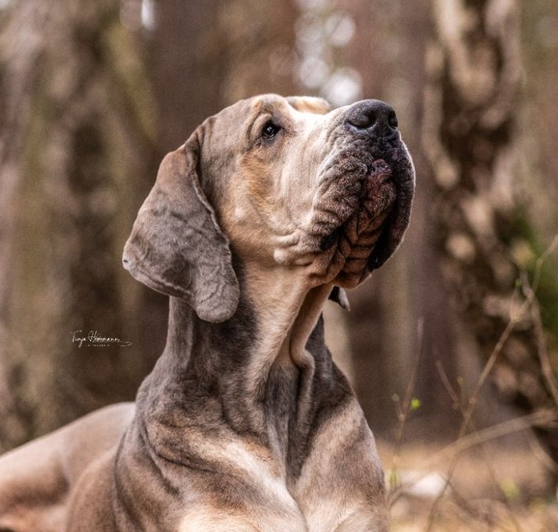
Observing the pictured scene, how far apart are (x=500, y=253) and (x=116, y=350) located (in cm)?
352

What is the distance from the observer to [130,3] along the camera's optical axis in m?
14.0

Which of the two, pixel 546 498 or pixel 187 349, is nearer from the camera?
pixel 187 349

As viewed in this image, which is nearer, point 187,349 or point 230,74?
point 187,349

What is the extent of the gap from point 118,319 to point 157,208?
4499 millimetres

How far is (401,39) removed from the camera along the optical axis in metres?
13.5

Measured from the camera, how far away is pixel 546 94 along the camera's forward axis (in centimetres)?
1957

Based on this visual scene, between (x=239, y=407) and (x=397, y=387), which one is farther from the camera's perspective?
(x=397, y=387)

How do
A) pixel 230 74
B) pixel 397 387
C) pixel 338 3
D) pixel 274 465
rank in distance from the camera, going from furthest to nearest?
pixel 338 3
pixel 397 387
pixel 230 74
pixel 274 465

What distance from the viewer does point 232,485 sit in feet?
11.5

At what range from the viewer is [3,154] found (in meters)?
8.72

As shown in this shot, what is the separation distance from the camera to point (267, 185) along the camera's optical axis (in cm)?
394

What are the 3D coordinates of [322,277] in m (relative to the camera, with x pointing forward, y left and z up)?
(3.83, -0.17, -0.05)

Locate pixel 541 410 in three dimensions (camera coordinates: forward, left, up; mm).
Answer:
(5949, -1638, -899)

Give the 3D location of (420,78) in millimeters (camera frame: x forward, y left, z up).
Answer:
(12460, -1843, 2442)

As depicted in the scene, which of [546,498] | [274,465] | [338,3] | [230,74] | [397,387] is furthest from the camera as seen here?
[338,3]

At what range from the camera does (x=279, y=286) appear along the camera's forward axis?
12.8ft

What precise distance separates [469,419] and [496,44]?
2.58 m

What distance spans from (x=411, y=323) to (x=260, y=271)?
9910 mm

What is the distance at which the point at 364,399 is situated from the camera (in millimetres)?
13018

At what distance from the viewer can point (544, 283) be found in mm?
6116

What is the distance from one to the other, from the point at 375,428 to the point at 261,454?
937 cm

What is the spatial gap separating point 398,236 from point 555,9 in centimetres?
1596
